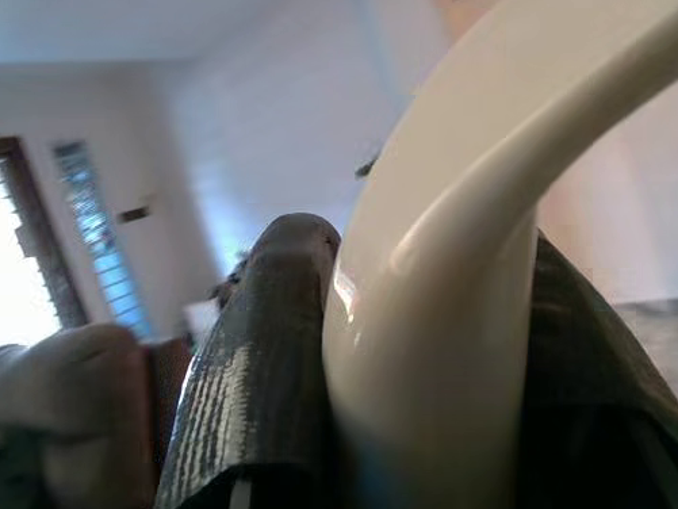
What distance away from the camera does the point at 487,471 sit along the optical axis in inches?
2.48

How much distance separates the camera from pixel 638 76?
0.208ft

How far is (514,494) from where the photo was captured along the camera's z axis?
0.068m

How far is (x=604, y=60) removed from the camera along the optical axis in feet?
0.209

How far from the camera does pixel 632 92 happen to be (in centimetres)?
6.5

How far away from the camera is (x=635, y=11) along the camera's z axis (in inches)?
2.54

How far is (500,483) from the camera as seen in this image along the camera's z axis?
6.5 centimetres
